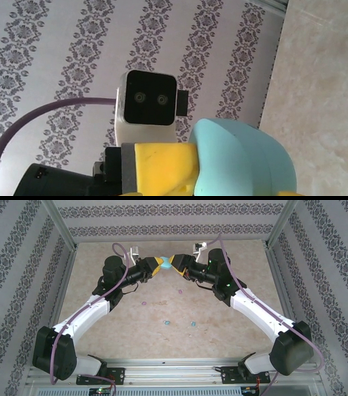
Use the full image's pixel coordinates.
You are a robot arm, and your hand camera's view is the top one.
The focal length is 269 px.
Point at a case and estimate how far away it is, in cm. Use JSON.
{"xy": [245, 176], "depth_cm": 9.6}
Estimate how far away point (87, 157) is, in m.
0.65
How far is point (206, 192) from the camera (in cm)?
11.5
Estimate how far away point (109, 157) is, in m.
0.18
